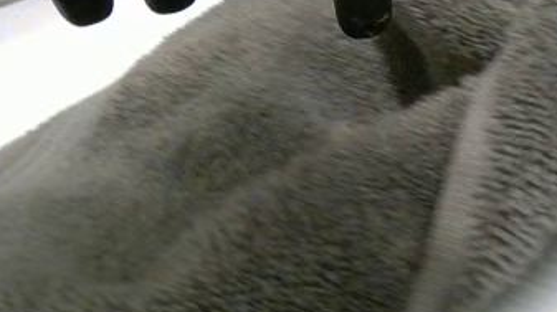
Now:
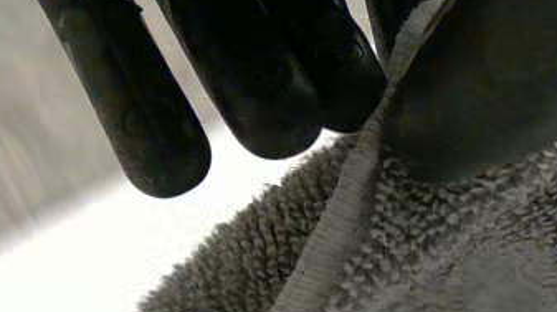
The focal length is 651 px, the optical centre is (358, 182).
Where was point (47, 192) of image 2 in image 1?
out of view
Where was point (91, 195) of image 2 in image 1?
out of view
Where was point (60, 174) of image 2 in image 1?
out of view
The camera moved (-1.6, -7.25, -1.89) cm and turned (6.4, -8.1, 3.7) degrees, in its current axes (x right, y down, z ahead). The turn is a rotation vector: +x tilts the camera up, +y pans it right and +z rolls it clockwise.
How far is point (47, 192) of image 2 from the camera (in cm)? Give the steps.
Same point in image 1: out of view, so can't triangulate
Estimated depth ≈ 62.8 cm
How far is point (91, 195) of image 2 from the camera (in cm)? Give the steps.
Same point in image 1: out of view, so can't triangulate
Estimated depth ≈ 65.6 cm
